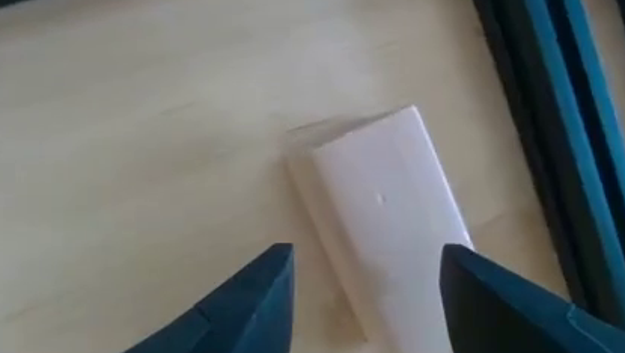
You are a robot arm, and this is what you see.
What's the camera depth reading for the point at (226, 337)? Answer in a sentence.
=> I'd say 6.5 cm.
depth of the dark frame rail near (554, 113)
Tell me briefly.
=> Maybe 15.3 cm.
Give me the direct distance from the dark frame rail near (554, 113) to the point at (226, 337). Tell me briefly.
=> Around 13.2 cm.
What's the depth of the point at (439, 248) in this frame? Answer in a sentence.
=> The camera is 12.9 cm from the point at (439, 248).
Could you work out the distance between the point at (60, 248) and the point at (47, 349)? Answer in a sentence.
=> I'd say 2.8 cm.
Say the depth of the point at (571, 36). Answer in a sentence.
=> It's 15.1 cm away.
